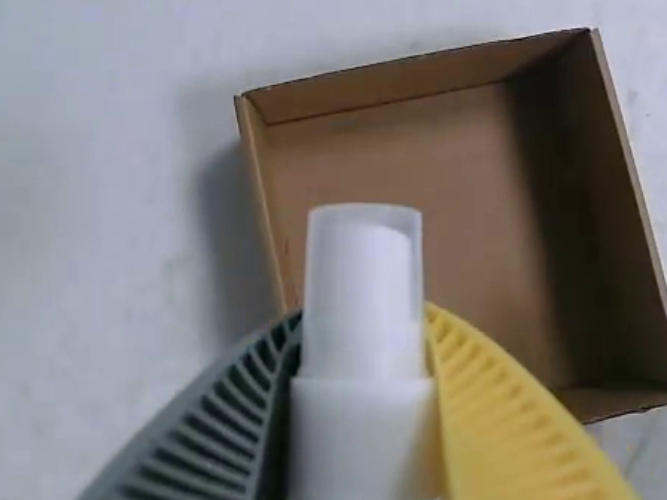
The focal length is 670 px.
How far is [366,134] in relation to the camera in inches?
12.61

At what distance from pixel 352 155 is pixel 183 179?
0.079 metres

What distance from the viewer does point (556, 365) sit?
0.306 meters

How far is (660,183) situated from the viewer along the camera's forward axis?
0.319 metres

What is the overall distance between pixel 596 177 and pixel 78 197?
0.238m

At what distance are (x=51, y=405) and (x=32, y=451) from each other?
0.068 ft

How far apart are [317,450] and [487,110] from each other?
0.252 metres

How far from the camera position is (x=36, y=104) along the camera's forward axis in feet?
1.055

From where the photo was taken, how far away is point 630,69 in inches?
12.87

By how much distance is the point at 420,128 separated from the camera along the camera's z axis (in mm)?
321

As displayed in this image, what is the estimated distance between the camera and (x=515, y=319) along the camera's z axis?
0.308 metres

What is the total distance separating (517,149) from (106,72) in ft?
0.653

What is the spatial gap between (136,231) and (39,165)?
2.09 inches

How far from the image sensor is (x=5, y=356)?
31.2cm

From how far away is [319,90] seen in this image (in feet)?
0.952

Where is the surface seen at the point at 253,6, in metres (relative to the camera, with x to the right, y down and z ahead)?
(-0.039, -0.119, 0.328)

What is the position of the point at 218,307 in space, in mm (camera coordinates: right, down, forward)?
(-52, 26, 315)

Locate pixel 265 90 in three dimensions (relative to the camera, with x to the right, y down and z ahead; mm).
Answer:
(-28, -66, 279)
